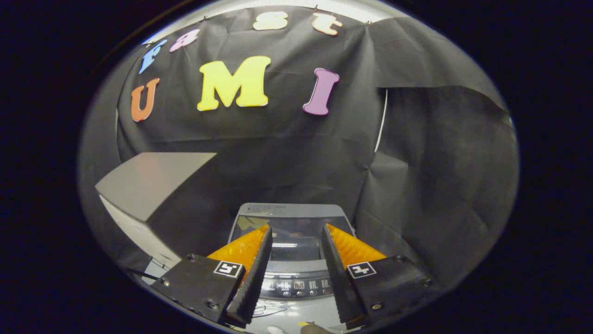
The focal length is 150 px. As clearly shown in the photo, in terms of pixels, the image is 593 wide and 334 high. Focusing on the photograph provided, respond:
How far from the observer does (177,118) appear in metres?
0.338

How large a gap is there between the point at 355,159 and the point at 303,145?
0.663 ft

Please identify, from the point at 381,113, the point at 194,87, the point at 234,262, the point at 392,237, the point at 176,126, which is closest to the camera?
the point at 234,262

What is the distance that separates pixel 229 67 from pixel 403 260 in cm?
53.0

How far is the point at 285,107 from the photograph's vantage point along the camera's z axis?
1.334 ft

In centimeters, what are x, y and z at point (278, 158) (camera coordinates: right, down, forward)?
(-7.4, -5.4, 49.6)

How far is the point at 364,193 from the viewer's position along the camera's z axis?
57.7cm

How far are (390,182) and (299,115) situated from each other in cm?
44.9

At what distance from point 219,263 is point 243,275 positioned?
1.7 cm

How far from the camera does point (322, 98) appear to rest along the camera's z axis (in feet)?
1.341

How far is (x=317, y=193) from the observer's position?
0.581 metres

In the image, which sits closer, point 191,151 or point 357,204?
point 191,151

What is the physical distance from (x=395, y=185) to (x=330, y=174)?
278mm

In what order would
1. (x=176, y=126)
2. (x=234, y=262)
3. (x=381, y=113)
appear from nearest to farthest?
(x=234, y=262) < (x=176, y=126) < (x=381, y=113)

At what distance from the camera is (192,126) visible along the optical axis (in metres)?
0.367

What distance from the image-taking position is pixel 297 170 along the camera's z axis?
0.530 m

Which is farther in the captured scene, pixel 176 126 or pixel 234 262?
pixel 176 126

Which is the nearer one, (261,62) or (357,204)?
(261,62)

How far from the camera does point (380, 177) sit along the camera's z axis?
0.538m

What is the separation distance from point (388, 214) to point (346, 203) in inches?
8.29

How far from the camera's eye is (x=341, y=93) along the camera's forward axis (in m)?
0.413

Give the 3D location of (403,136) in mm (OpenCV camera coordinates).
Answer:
(380, -155, 456)

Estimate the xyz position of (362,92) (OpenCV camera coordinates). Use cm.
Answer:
(20.8, -31.5, 41.6)
